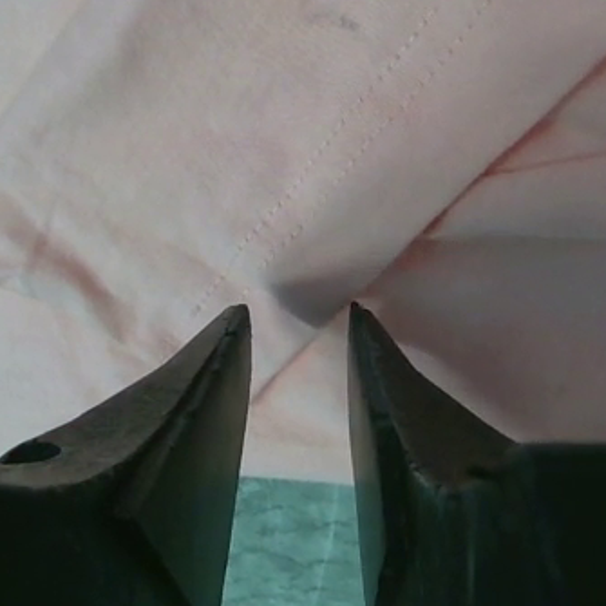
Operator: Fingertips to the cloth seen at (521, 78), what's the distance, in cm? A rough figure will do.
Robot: 7 cm
